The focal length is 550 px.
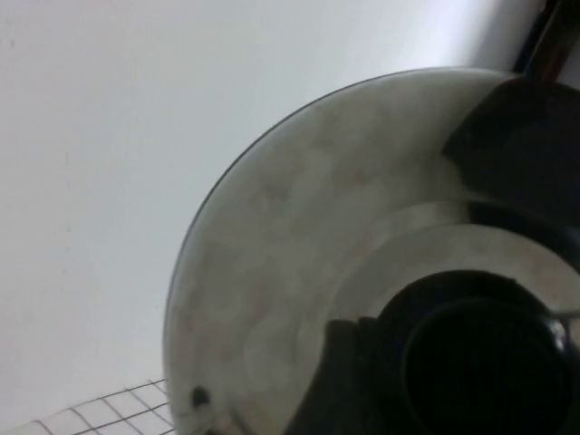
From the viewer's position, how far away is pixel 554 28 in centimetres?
121.0

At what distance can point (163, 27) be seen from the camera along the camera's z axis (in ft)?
1.434

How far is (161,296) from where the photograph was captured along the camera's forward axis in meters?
0.635

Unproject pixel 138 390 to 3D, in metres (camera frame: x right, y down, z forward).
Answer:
(-0.192, 0.214, 0.714)

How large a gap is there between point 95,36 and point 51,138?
0.080 m

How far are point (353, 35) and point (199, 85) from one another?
0.286 m

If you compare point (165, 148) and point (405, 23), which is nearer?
point (165, 148)

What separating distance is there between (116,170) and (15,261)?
107 millimetres

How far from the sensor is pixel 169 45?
45.0 centimetres

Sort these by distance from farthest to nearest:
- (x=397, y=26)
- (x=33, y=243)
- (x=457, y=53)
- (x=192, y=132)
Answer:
(x=457, y=53)
(x=397, y=26)
(x=192, y=132)
(x=33, y=243)

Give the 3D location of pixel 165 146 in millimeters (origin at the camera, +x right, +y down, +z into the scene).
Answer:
(-112, -73, 506)

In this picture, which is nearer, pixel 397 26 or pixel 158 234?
pixel 158 234

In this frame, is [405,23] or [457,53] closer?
[405,23]

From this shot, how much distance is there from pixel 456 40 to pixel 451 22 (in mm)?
47

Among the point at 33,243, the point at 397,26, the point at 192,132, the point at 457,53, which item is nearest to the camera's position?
the point at 33,243

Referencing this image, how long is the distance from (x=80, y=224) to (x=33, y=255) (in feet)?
0.146

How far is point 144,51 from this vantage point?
433 millimetres

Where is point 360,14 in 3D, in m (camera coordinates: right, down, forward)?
(0.093, -0.265, 0.693)

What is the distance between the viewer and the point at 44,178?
41.5 centimetres

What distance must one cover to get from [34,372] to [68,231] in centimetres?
15.7

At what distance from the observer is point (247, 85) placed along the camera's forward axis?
0.567 meters

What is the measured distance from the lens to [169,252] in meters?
0.598

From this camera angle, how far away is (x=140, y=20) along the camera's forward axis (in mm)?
416
